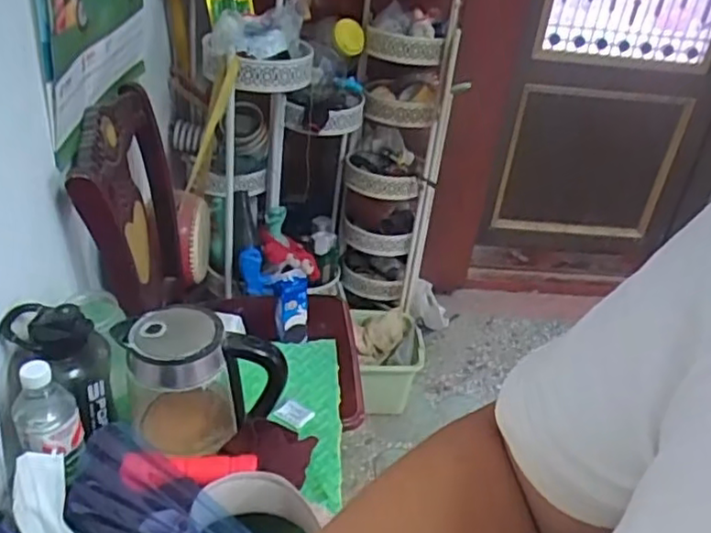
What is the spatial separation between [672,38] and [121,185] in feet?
6.301

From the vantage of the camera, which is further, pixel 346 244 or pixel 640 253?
pixel 640 253

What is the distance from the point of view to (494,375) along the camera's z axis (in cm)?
204.5

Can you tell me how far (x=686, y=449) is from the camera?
22.7 centimetres

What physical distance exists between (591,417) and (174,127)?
146.5cm

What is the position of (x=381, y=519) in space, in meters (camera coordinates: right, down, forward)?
(0.013, 0.122, 0.312)

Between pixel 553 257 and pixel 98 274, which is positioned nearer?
pixel 98 274

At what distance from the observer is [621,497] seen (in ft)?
0.966

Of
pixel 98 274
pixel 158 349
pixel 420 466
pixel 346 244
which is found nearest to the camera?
pixel 420 466

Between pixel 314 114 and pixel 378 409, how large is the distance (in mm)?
849

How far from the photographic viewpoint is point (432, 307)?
2.131 meters

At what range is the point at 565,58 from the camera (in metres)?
2.219

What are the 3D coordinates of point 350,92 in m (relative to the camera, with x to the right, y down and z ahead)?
(-0.014, -0.469, 1.737)

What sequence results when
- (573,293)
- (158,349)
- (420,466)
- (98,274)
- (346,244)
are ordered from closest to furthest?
(420,466) → (158,349) → (98,274) → (346,244) → (573,293)

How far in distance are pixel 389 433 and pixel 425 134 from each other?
86.6 cm

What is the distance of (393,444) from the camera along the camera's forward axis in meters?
1.812

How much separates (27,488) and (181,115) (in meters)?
1.060

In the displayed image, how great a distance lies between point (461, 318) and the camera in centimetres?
223.0

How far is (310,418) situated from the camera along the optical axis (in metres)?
0.996

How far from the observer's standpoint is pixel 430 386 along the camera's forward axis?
1952 mm

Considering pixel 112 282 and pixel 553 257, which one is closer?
pixel 112 282

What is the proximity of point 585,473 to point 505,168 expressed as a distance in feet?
7.172

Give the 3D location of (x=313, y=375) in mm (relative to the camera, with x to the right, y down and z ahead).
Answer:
(-69, 182, 1075)
